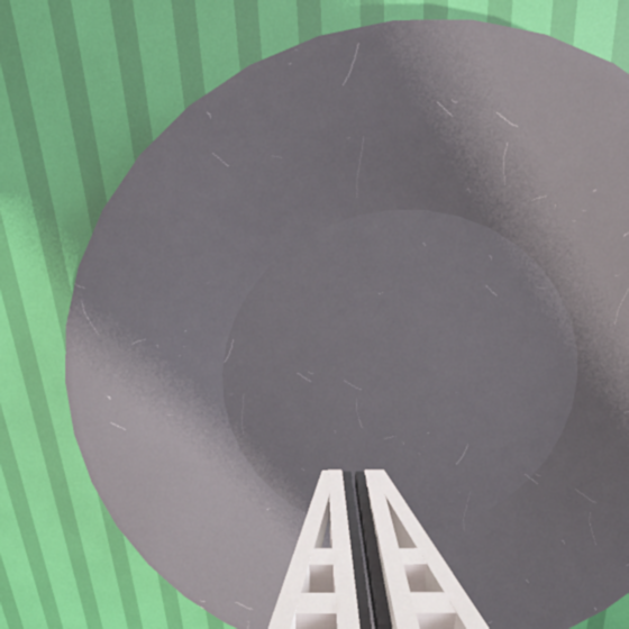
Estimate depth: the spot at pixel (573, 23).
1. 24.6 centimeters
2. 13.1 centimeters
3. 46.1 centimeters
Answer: 2
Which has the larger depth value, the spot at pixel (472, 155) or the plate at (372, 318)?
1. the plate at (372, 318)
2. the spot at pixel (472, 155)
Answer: 1
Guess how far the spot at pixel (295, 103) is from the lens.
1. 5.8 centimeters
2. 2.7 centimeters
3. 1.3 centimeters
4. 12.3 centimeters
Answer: 4
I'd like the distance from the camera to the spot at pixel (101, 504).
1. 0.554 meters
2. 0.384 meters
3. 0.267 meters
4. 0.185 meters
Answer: 4
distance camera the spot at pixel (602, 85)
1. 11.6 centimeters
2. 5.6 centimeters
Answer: 1
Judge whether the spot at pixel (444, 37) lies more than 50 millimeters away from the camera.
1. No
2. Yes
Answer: 2
